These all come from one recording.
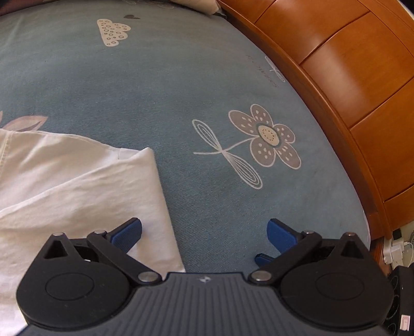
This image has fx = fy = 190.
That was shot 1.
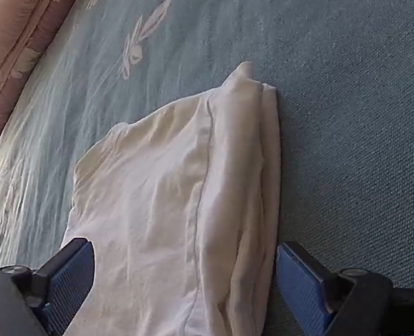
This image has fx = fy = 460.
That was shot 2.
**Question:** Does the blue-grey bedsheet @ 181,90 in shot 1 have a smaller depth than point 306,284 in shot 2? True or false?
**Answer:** false

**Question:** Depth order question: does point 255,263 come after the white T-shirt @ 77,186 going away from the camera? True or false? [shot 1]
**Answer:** true

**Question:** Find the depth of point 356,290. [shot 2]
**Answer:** ~9.0 cm

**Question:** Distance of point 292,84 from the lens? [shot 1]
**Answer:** ~53.4 cm

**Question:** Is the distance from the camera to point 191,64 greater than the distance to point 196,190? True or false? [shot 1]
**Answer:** true

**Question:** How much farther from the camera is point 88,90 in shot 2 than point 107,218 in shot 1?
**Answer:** 47.2 cm

